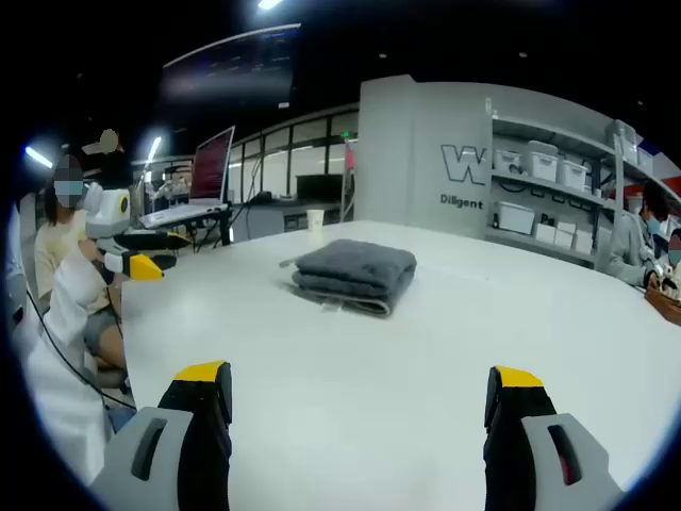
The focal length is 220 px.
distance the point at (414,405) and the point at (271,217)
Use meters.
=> About 2.38m
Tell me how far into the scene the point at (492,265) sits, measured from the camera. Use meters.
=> About 0.58m
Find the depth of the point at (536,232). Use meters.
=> About 1.71m
